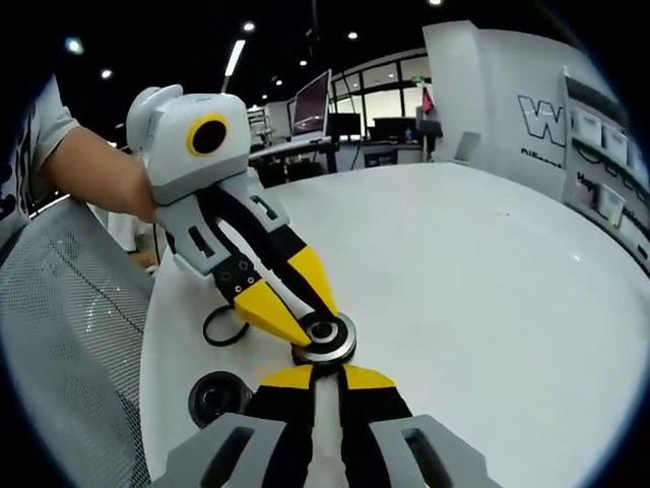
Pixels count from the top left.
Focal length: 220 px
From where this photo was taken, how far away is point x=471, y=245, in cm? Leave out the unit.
22.1
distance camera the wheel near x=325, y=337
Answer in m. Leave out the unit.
0.124
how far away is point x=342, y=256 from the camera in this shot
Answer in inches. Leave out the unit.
9.0
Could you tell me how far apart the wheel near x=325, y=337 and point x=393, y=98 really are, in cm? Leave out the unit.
369.2
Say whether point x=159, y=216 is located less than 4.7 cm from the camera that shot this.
No
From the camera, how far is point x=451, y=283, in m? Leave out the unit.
0.174
